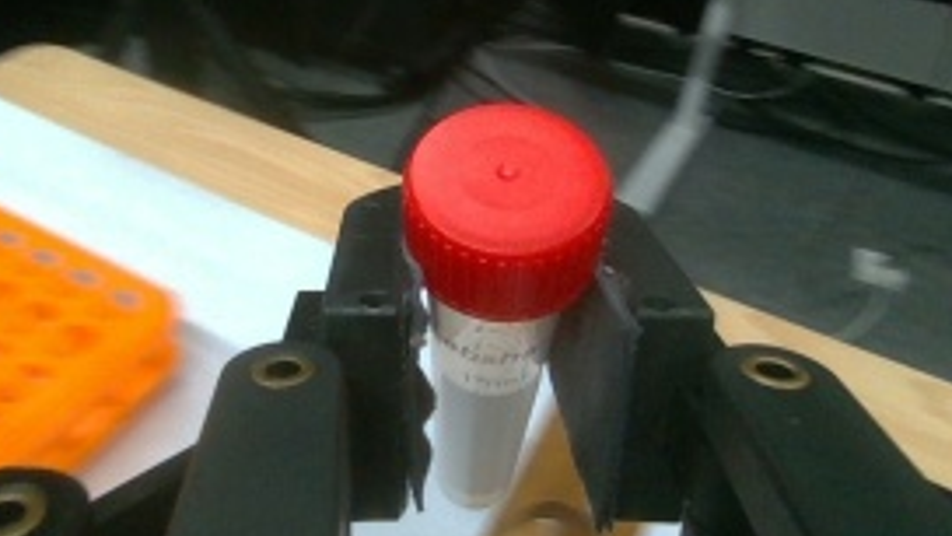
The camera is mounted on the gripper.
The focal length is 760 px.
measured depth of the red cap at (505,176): 7.8 cm.
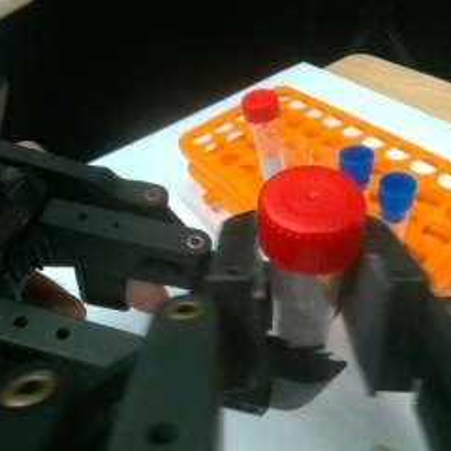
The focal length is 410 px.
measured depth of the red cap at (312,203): 7.9 cm.
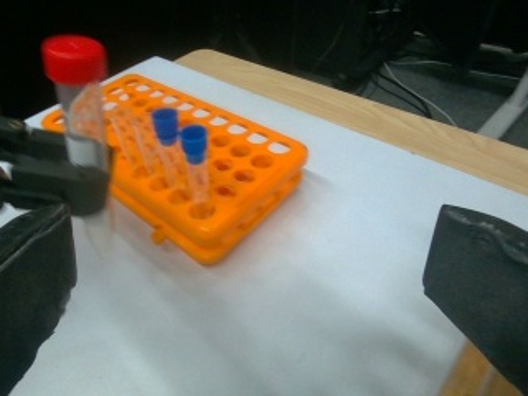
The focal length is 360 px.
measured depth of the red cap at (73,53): 12.7 cm.
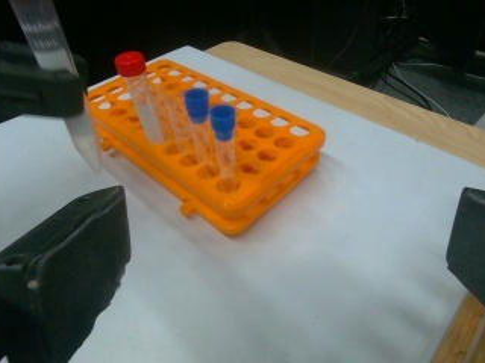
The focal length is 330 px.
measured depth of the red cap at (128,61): 23.6 cm.
